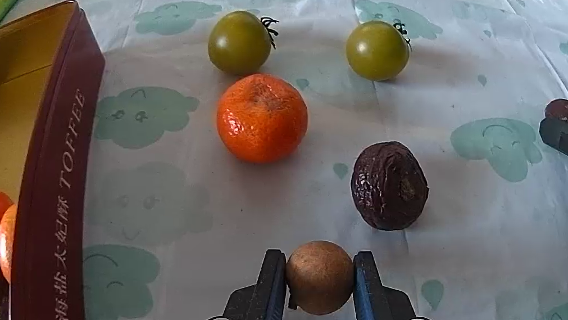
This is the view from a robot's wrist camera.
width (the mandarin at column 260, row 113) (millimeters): 41
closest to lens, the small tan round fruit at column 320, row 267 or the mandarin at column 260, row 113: small tan round fruit
